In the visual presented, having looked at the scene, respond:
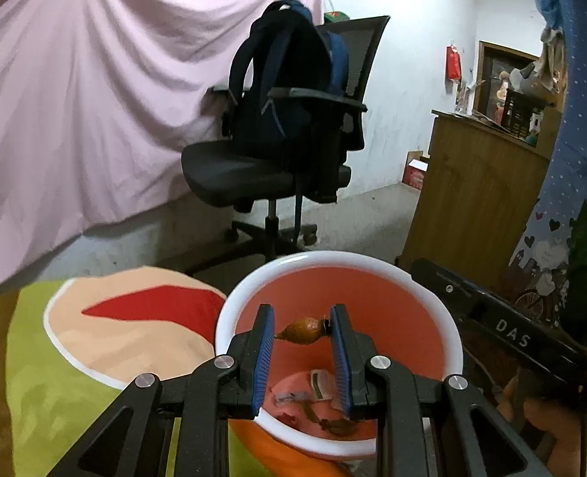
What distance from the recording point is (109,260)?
0.892 m

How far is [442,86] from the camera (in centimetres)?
201.3

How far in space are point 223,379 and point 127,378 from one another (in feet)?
0.478

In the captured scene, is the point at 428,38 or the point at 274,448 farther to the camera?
the point at 428,38

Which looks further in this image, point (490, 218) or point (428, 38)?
point (428, 38)

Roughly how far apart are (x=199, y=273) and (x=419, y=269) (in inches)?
38.23

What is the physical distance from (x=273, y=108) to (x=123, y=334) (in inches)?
21.63

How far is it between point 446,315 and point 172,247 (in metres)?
1.087

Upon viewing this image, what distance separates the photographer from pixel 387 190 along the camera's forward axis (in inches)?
78.56

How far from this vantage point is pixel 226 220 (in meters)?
1.213

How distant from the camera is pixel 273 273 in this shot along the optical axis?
1.123 feet

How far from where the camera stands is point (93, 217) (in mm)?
766

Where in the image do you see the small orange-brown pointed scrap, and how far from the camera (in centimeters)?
[303,330], 11.0 centimeters

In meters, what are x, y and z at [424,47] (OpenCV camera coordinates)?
(1.093, -1.633, 1.574)

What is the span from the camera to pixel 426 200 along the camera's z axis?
0.792 meters

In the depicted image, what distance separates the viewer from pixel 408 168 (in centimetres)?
212.9

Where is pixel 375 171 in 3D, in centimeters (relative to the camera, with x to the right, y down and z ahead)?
(61.3, -50.5, 186.5)

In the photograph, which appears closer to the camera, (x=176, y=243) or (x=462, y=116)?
(x=462, y=116)
